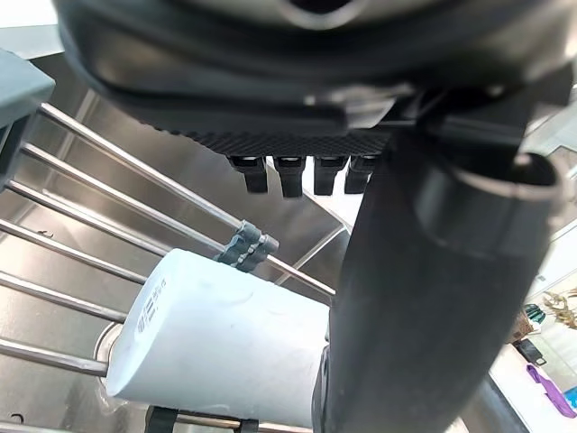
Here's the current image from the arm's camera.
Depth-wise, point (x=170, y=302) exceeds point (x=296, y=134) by 61 mm.
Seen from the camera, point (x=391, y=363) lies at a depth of 61 mm.
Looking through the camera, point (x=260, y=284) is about 163 mm away.
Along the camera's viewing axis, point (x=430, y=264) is 50 mm out.
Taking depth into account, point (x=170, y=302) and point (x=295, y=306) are 73 mm apart.
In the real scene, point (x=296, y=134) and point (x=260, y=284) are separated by 118 mm, point to point.
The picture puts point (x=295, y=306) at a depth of 167 mm.
